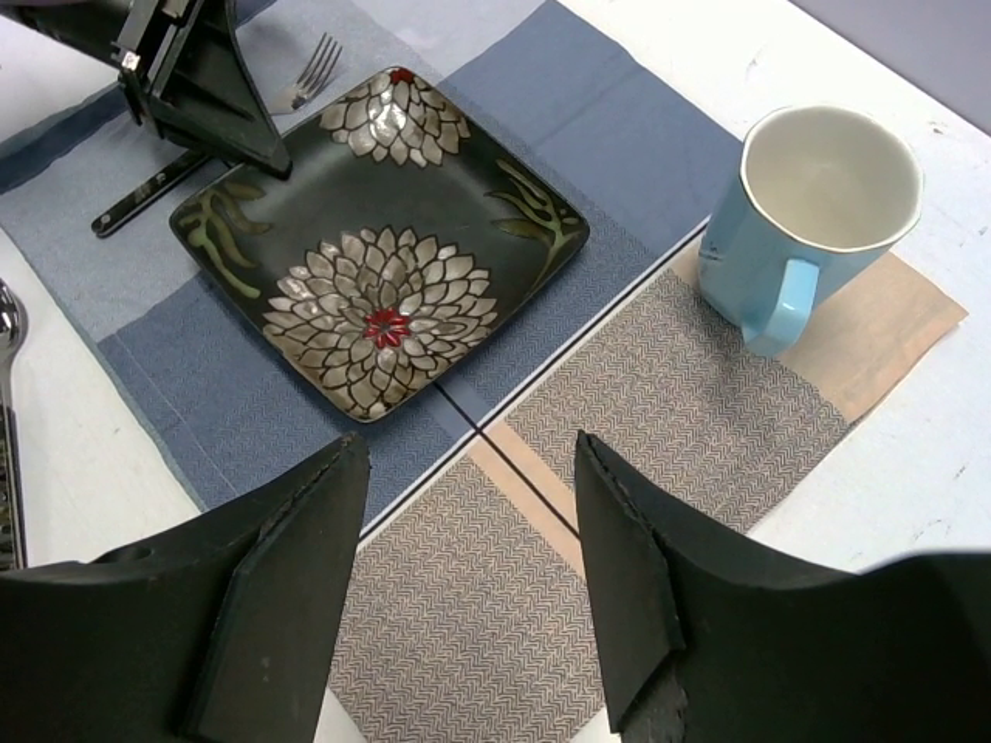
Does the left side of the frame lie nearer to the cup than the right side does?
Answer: No
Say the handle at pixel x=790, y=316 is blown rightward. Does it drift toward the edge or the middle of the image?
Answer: The edge
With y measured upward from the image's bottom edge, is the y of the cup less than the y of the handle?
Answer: No
